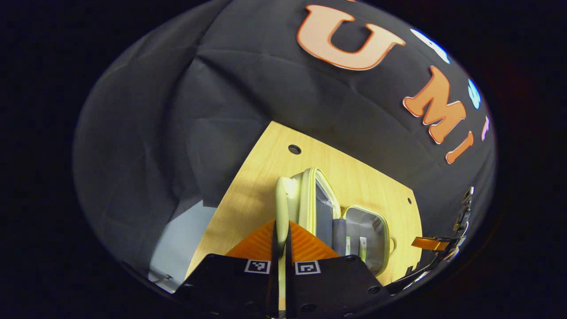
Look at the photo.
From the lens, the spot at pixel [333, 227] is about 28.9 centimetres away.
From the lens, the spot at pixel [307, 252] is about 8.5 centimetres away.
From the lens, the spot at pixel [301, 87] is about 42.6 centimetres away.
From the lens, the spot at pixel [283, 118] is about 56.5 centimetres away.
